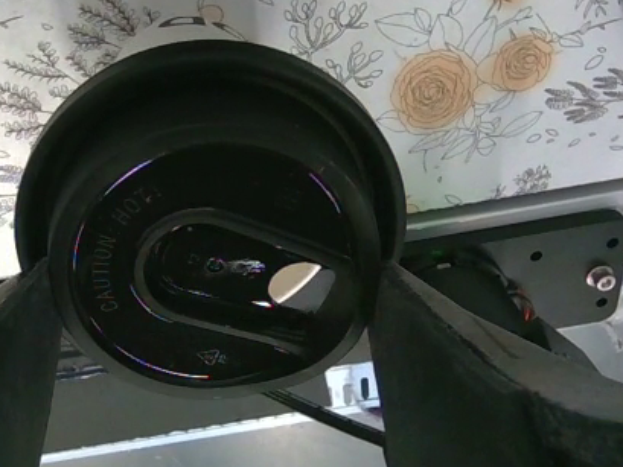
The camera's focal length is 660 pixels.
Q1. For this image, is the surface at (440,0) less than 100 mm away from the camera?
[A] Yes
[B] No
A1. [B]

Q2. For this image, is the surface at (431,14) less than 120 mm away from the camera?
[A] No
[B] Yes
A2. [A]

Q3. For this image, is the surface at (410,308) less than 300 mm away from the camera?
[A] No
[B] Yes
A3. [B]

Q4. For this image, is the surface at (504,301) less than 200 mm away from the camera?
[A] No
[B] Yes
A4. [A]

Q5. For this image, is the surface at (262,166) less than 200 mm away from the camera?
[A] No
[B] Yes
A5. [B]

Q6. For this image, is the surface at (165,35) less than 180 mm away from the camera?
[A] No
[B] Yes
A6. [A]

